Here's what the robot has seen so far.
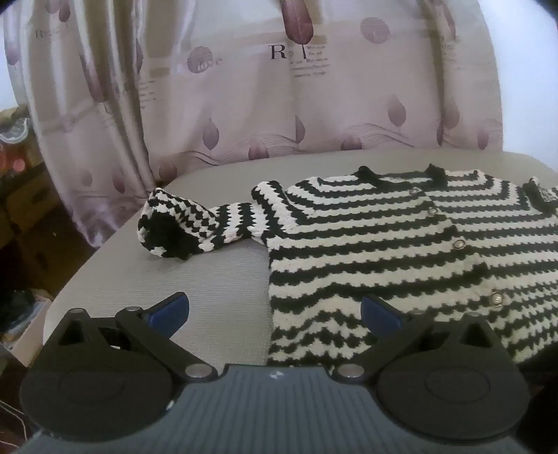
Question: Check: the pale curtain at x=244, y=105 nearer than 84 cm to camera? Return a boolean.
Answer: true

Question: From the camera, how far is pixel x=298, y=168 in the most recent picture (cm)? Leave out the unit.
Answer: 58.0

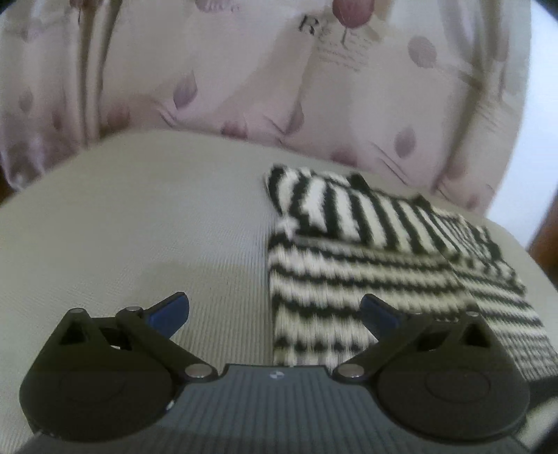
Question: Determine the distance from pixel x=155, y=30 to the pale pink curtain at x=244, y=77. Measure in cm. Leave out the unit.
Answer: 23.1

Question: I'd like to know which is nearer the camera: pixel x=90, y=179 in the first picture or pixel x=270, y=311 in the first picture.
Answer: pixel x=270, y=311 in the first picture

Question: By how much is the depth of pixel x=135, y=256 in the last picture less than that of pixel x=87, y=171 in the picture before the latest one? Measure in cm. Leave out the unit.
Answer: 54.2

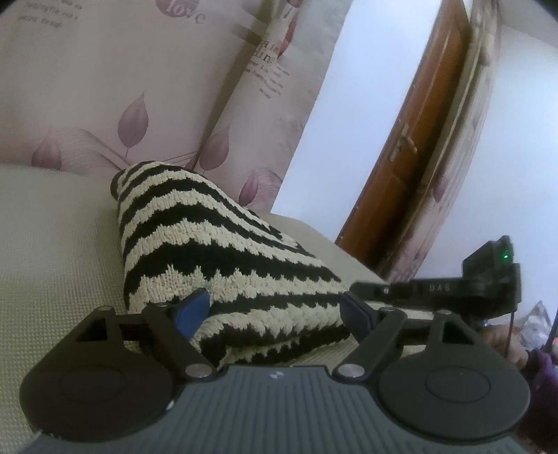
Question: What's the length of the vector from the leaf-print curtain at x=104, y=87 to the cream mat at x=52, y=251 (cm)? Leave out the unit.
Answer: 28.4

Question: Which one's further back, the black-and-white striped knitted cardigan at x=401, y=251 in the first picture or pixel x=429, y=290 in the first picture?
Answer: black-and-white striped knitted cardigan at x=401, y=251 in the first picture

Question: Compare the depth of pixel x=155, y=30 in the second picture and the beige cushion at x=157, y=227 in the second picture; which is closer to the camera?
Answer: beige cushion at x=157, y=227 in the second picture

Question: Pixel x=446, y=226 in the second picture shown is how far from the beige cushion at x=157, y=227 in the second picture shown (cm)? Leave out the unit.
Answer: 44.7

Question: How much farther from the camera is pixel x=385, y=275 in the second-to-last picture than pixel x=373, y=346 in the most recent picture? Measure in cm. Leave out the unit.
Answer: 18.0

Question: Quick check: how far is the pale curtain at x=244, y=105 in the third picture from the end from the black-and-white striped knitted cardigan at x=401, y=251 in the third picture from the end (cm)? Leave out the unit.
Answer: 57.9

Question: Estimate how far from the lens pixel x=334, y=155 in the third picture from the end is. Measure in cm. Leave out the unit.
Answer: 62.9

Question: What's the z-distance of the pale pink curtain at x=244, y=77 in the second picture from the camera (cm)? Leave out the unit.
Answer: 47.9

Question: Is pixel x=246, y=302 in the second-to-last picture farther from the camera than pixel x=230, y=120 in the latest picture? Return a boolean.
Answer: false

